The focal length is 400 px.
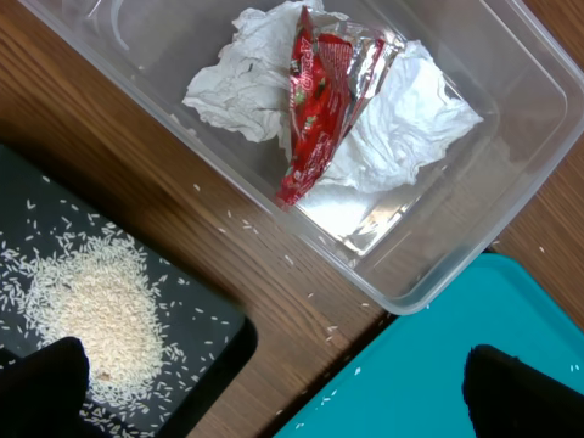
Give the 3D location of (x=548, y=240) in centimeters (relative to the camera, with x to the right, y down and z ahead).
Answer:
(23.8, 2.0, 37.3)

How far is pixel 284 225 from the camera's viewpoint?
0.33 metres

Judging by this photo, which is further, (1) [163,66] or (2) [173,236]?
(2) [173,236]

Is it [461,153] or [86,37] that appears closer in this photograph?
[86,37]

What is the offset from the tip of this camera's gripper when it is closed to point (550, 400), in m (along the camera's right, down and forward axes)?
(0.049, -0.003, -0.026)

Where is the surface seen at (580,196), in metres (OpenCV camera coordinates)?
(0.266, -0.021, 0.371)

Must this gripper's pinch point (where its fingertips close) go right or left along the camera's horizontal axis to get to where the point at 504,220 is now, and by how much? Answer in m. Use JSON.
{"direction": "right", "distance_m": 0.136}

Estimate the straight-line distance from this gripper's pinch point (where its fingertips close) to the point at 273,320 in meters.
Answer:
0.26

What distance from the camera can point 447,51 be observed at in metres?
0.32

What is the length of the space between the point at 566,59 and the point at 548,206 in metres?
0.17

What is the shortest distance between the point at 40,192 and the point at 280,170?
192 millimetres

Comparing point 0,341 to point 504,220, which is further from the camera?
point 0,341

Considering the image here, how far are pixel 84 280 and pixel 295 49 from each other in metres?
0.25

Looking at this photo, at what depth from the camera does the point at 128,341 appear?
333mm

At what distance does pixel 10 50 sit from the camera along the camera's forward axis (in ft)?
0.96

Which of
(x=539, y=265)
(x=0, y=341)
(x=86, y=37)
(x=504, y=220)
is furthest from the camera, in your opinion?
(x=539, y=265)

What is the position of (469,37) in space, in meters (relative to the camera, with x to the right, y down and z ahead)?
(0.126, -0.129, 0.284)

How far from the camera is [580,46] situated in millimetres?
349

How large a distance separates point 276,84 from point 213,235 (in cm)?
13.2

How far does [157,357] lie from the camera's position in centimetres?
33.9

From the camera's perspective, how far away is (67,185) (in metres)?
0.31

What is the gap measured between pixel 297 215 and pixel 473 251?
14.0 cm

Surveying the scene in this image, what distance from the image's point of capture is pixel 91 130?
30.8 cm

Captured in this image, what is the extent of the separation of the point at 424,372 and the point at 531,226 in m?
0.17

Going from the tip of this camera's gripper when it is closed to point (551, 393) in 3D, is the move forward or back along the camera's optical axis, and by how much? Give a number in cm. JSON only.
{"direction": "back", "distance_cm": 2.5}

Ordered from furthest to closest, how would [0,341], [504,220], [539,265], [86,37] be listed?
[539,265]
[0,341]
[86,37]
[504,220]

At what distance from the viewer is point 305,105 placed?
278 mm
